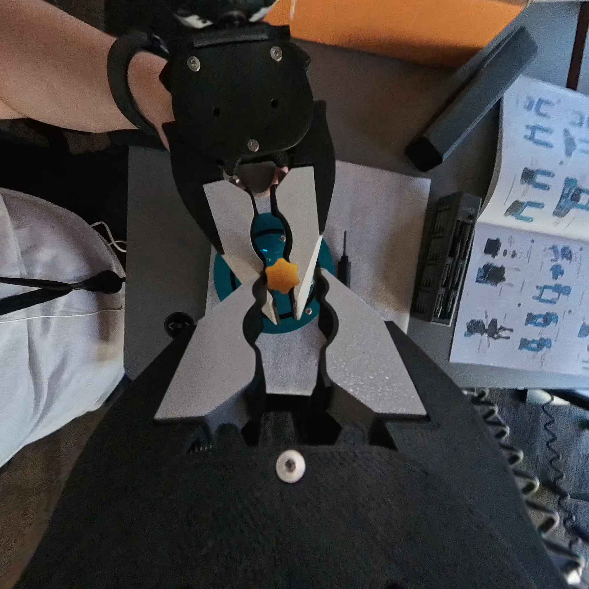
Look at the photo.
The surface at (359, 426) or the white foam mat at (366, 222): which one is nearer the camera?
The surface at (359, 426) is closer to the camera.
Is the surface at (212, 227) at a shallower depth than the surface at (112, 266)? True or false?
true
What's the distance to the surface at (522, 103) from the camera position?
Around 34.5 cm.
